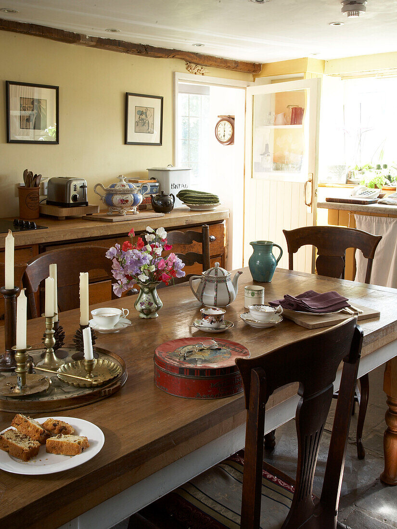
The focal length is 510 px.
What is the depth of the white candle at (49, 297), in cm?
121.5
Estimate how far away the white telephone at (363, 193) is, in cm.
450.4
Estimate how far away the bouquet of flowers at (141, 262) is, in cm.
167.8
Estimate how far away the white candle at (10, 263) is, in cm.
114.5
